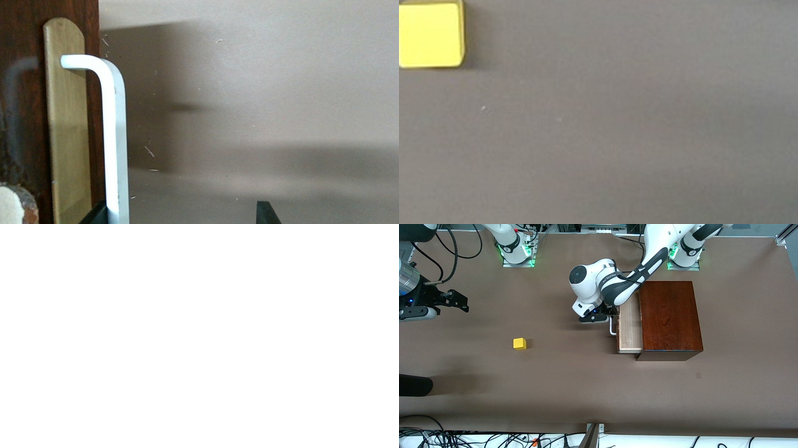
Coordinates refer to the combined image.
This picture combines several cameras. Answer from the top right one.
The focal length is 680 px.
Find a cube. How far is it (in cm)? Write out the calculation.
Position in the image: (429, 36)
Endpoints: (430, 0), (430, 69)
Apparent size = 69 - 0 = 69 px
Actual size ≈ 5.4 cm
Depth = focal length * actual size / apparent size = 680 * 5.4 / 69 = 53.2 cm
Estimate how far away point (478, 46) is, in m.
0.584
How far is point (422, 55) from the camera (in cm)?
53.3
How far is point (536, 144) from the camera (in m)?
0.596
